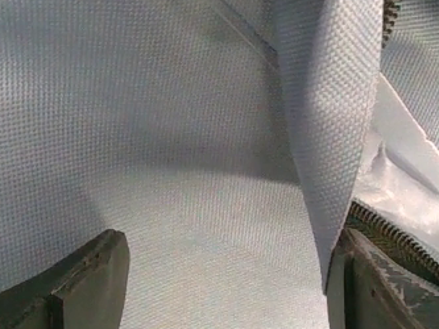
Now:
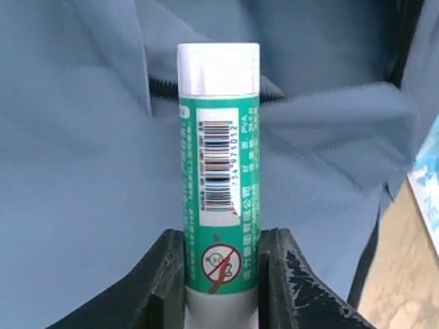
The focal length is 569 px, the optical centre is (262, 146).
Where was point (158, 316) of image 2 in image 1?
on the gripper
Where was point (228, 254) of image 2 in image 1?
moved
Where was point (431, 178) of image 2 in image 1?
out of view
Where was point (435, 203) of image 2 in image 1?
out of view
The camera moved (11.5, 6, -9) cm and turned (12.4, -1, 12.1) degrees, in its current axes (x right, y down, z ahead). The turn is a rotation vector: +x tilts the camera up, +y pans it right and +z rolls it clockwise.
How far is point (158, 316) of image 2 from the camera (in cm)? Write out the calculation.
In image 1: it moves with the camera, so can't triangulate
Depth ≈ 8.7 cm
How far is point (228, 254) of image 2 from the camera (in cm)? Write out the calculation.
In image 1: it moved, so can't triangulate
Depth ≈ 11.9 cm
